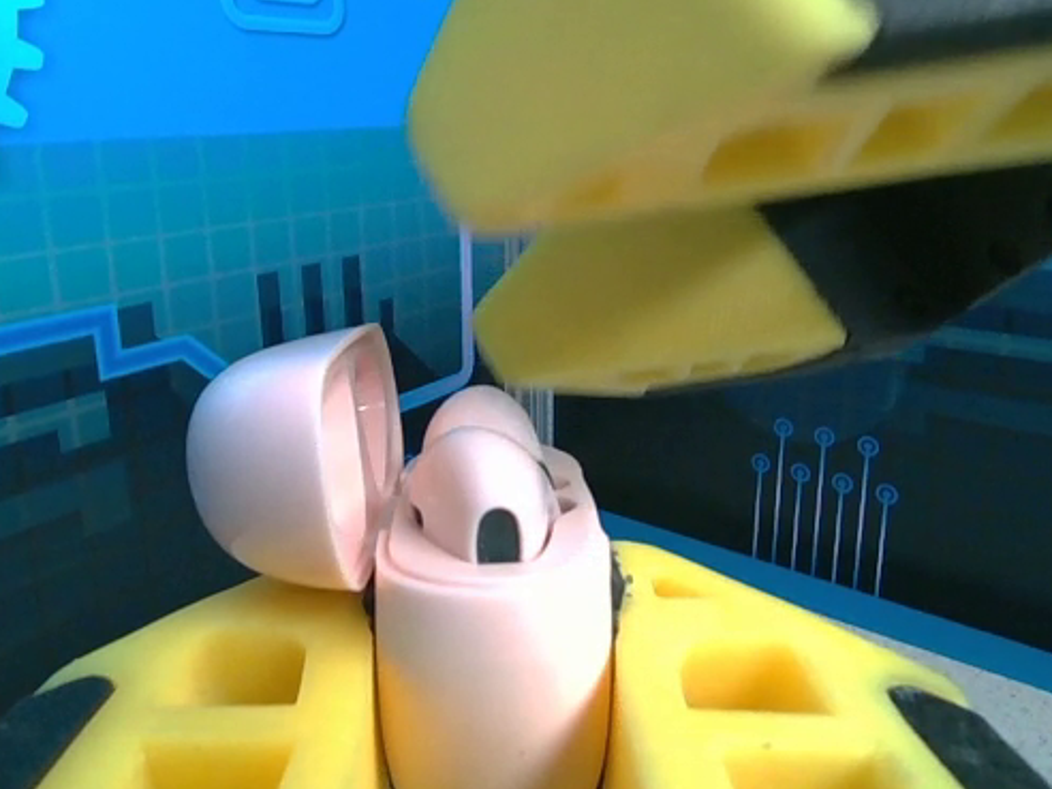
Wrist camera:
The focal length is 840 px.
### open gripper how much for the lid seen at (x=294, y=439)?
about 2.1 cm

